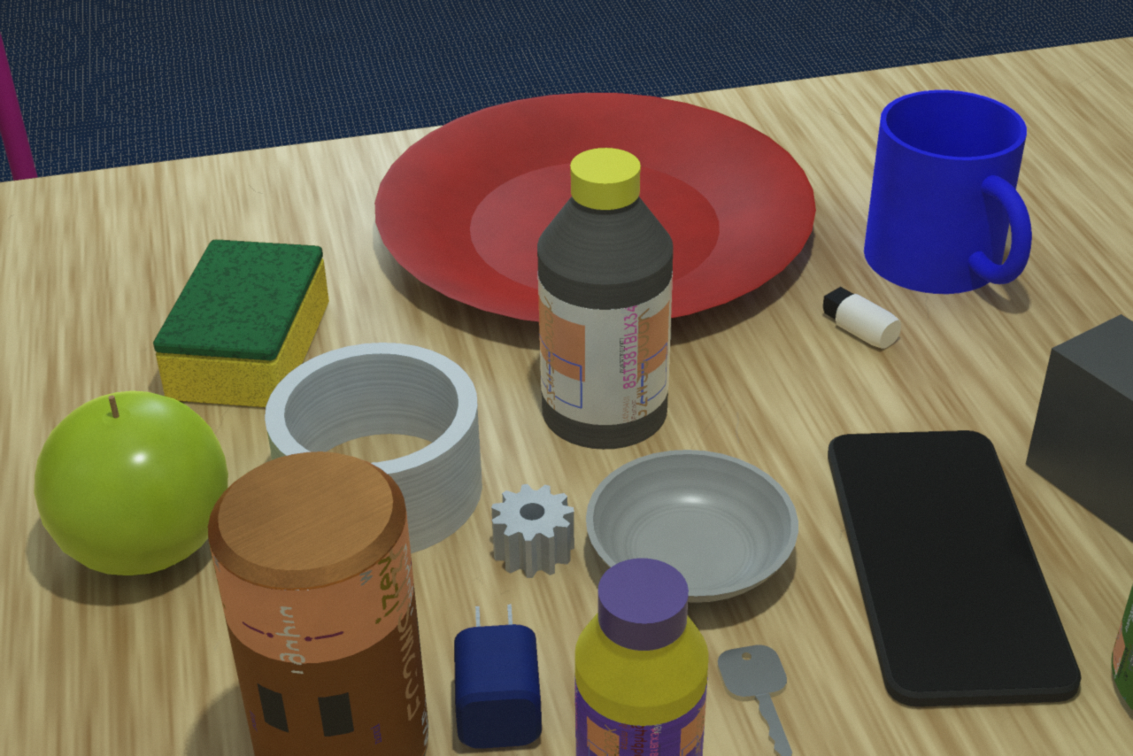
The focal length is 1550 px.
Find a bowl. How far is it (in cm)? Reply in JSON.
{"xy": [695, 520], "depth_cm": 68.1}
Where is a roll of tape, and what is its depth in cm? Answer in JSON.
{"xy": [390, 405], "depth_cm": 72.6}
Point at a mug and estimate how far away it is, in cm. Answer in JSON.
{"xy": [947, 198], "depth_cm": 78.6}
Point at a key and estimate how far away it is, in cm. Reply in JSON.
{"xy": [757, 685], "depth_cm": 60.8}
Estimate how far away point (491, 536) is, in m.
0.681
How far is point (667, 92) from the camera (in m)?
2.458
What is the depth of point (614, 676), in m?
0.515
